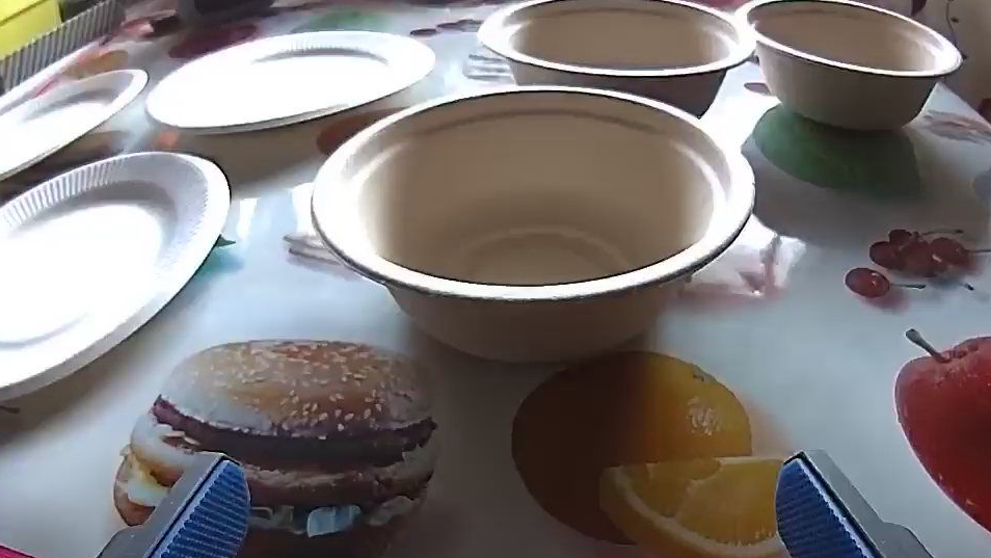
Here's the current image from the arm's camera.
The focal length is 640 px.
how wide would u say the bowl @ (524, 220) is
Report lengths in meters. Approximately 0.11 m
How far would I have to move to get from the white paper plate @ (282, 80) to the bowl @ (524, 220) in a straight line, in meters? Approximately 0.23 m
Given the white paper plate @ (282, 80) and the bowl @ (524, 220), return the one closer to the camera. The bowl
